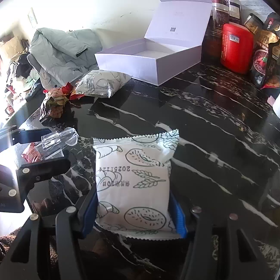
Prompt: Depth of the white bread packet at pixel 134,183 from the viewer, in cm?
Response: Close to 8.9 cm.

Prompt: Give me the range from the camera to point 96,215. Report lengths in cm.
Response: Roughly 8.3 cm from the viewpoint.

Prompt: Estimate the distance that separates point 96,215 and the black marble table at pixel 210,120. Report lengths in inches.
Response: Roughly 7.5 in.

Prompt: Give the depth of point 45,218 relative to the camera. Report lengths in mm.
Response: Roughly 59 mm.

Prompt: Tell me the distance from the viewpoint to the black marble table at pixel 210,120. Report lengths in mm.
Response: It's about 181 mm away.

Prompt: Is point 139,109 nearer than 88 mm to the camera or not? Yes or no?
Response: No.

